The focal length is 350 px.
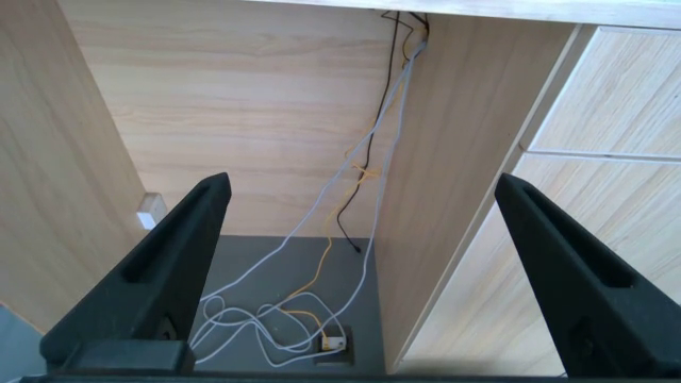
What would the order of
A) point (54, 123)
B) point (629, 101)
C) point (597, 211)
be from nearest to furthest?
point (629, 101)
point (597, 211)
point (54, 123)

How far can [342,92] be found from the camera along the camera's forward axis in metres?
0.85

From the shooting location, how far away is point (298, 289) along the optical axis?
112.2cm

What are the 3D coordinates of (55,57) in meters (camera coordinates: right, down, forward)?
(-0.562, -0.288, 0.716)

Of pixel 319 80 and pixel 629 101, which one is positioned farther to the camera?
pixel 319 80

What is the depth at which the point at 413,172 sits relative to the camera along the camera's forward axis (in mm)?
793

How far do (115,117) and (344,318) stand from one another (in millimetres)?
817

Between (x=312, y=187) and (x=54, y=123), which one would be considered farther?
(x=312, y=187)

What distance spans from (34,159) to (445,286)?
76.1 cm

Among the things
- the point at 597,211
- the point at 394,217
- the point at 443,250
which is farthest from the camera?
the point at 394,217

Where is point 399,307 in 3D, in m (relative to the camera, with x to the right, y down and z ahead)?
(0.140, 0.252, 0.881)

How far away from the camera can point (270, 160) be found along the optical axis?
3.296 feet

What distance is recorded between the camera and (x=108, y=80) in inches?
32.73

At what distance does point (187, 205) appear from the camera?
106 millimetres

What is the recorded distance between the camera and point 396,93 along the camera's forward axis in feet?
2.76

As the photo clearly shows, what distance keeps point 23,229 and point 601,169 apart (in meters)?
0.88

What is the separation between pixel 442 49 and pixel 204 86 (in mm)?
537

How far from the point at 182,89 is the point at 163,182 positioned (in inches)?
13.02

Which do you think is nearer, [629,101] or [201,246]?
[201,246]

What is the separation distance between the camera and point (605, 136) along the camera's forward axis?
33.3 centimetres

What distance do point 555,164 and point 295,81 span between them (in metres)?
0.62

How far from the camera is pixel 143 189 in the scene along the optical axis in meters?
1.05

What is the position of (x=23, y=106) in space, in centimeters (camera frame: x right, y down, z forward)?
(-56.3, -17.3, 64.7)
